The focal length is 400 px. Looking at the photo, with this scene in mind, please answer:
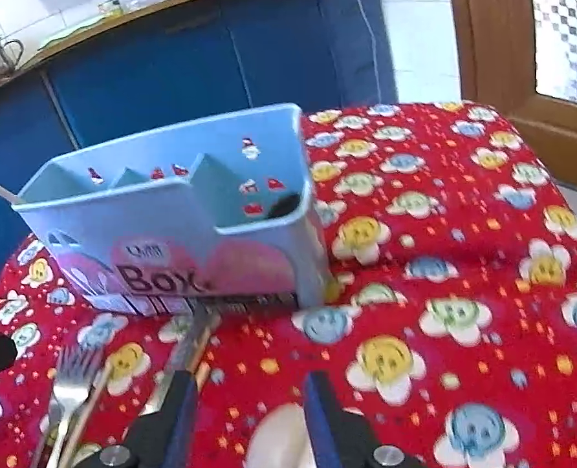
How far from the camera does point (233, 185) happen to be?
0.841 feet

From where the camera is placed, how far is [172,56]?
0.838 meters

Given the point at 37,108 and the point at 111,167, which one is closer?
the point at 111,167

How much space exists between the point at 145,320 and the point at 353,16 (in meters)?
1.344

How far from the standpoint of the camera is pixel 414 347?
196 mm

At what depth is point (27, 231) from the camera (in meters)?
0.699

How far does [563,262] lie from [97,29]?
0.842 m

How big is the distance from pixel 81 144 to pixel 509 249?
0.793 m

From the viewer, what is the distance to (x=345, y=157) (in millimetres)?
385

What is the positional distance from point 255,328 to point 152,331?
73 mm

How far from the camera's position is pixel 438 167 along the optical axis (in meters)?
0.339

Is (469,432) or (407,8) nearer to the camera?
(469,432)

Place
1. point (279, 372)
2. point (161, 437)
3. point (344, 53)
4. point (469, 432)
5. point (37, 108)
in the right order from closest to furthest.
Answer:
point (161, 437) → point (469, 432) → point (279, 372) → point (37, 108) → point (344, 53)

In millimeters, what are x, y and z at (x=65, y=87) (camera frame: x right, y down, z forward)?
(-442, -314, 678)

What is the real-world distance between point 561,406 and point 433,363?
0.241 ft

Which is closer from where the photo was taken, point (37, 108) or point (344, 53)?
point (37, 108)

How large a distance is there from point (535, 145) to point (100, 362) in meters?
1.521

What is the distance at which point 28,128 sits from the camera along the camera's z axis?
0.645 m

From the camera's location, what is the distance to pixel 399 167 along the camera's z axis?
0.350 m

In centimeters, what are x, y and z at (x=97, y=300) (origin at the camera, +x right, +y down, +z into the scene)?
(-14.3, 4.8, 27.2)

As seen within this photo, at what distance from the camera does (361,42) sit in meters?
1.328

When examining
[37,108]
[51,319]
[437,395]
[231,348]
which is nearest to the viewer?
[437,395]

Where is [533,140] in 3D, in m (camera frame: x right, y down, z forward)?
(0.910, -0.369, 1.244)
